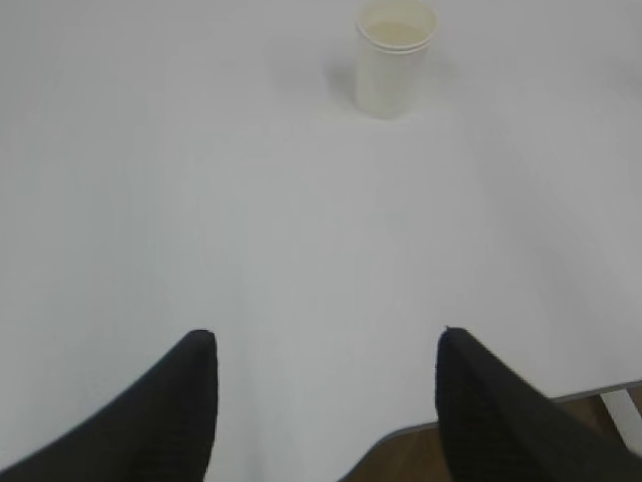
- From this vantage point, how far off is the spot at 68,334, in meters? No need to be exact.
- 0.37 meters
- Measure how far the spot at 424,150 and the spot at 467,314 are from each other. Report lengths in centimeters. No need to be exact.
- 16 centimeters
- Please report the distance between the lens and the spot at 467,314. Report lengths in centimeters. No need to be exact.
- 39 centimeters
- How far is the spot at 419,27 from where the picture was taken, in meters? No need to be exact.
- 0.45 meters
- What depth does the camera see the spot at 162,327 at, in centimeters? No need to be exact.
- 38 centimeters
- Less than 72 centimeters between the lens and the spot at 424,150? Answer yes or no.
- Yes
